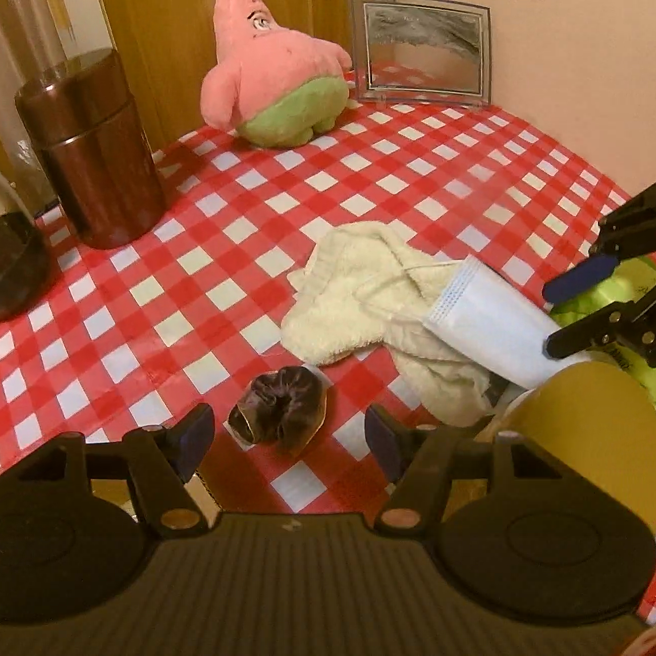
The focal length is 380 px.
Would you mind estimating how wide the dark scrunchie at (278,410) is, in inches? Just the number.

2.1

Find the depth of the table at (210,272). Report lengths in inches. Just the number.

13.4

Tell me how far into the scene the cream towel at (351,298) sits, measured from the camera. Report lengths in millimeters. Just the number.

281

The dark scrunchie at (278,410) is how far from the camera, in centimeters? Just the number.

23.5

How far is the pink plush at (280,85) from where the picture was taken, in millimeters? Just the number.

355

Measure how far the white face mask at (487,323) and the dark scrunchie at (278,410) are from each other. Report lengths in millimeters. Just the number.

140

